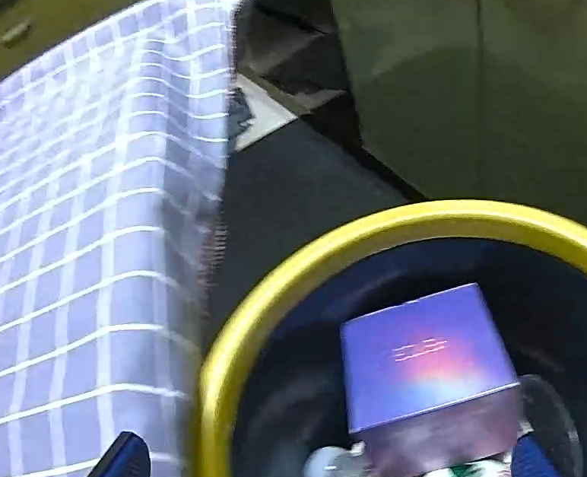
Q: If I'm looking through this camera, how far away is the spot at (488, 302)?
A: About 245 mm.
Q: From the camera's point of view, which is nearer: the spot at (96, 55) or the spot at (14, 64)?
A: the spot at (96, 55)
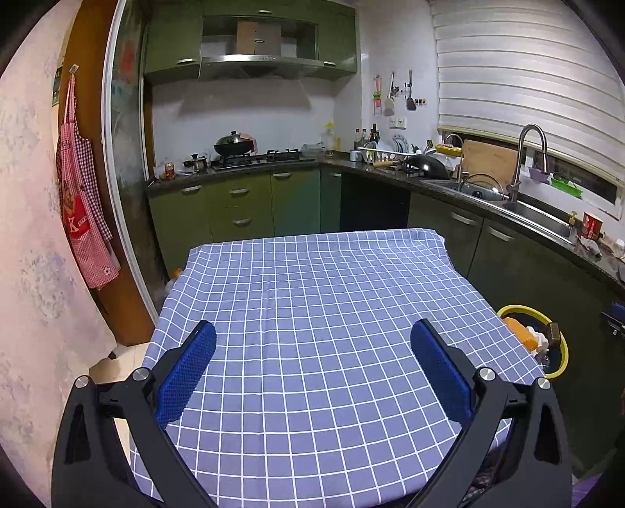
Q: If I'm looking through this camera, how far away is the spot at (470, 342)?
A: About 304 mm.
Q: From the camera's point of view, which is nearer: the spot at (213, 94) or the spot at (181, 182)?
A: the spot at (181, 182)
